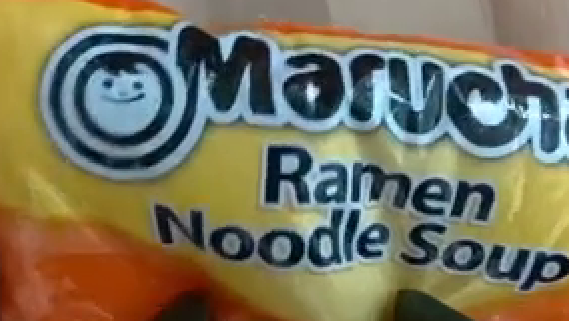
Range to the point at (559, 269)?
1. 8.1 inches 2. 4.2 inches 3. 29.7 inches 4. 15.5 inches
2
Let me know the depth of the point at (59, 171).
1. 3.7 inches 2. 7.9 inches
1
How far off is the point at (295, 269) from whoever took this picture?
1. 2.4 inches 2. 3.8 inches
2
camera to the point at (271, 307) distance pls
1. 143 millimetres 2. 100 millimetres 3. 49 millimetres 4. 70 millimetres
2
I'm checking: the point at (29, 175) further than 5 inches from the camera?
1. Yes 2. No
2
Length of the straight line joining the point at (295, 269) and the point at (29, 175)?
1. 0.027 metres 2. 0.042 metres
2
